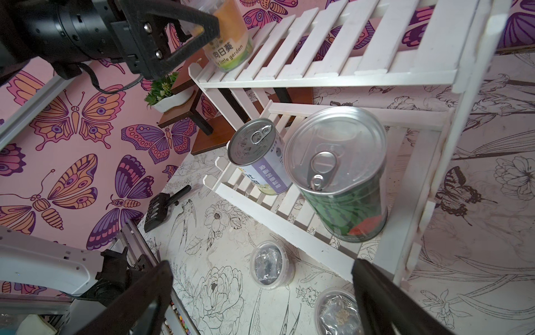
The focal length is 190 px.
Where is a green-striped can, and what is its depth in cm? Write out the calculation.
Position in the image: (335, 149)
Endpoints: (288, 174), (383, 173)
Apparent span = √((383 − 288)² + (174 − 173)²) = 95 px
Physical span ≈ 6.5 cm
Distance from the camera = focal length × physical span ÷ apparent span = 190 × 6.5 ÷ 95 = 13.0 cm
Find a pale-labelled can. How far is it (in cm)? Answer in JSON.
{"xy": [255, 151], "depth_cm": 24.1}
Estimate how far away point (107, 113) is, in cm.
60.7
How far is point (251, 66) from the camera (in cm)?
21.0
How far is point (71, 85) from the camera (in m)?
0.537
